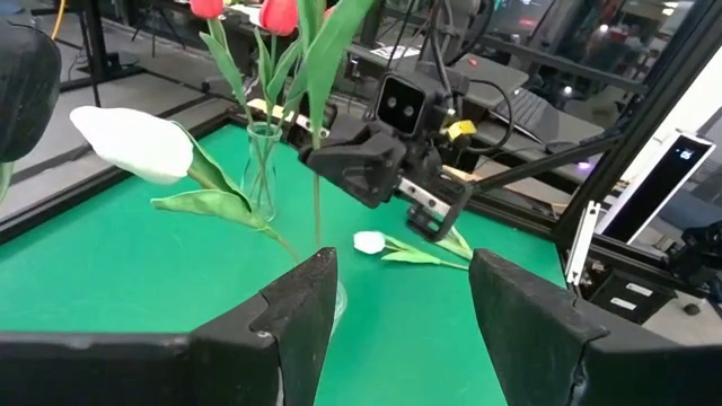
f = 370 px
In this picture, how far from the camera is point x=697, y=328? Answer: Around 1961 millimeters
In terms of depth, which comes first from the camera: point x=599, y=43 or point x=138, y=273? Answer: Point x=138, y=273
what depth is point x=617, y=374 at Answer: Around 50 millimeters
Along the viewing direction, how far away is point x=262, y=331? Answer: Around 61 millimeters
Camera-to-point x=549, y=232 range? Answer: Around 708 millimeters
